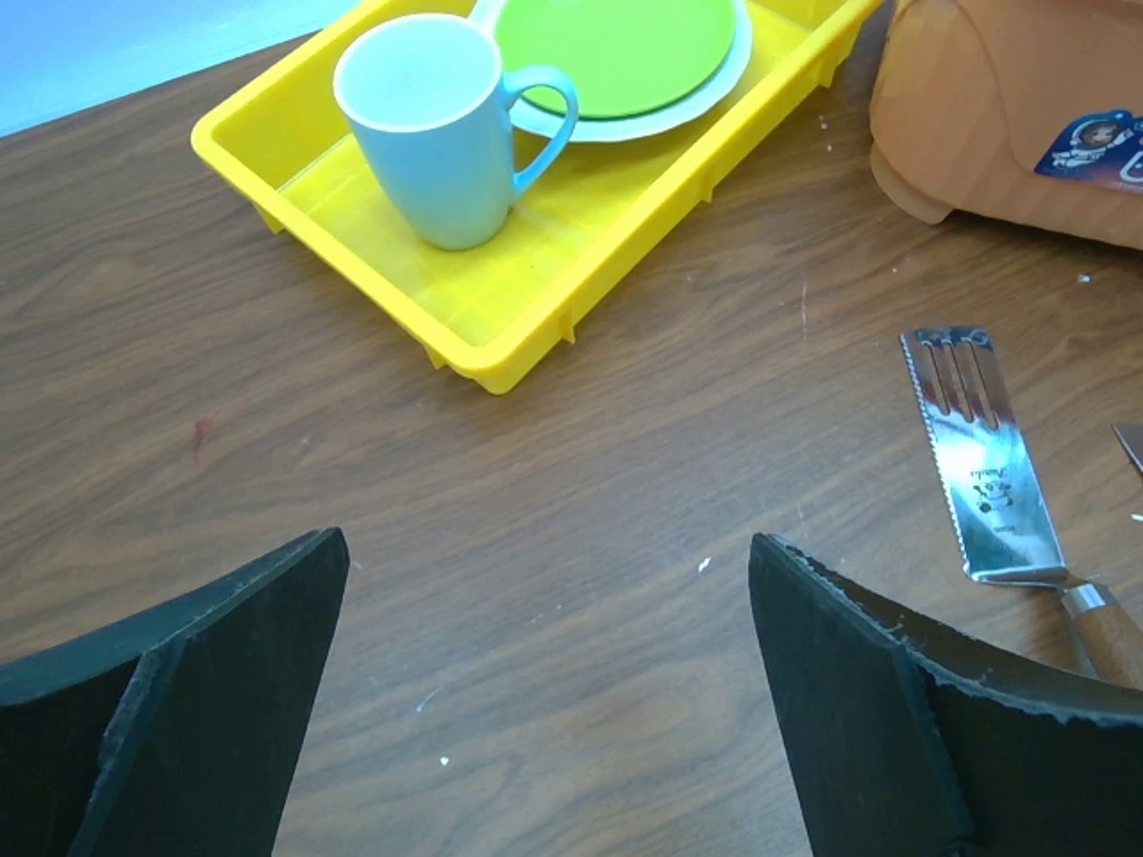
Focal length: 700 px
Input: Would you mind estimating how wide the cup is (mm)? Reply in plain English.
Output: It measures about 114 mm.
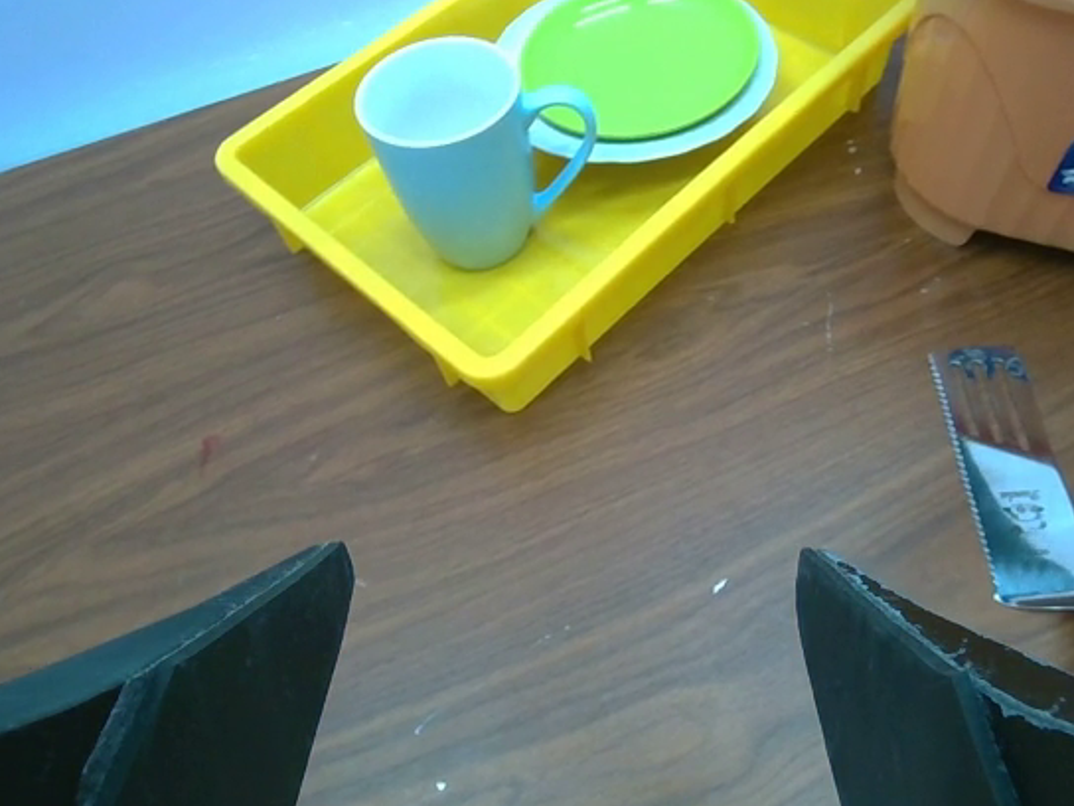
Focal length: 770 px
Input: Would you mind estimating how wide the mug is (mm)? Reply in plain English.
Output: It measures about 115 mm.
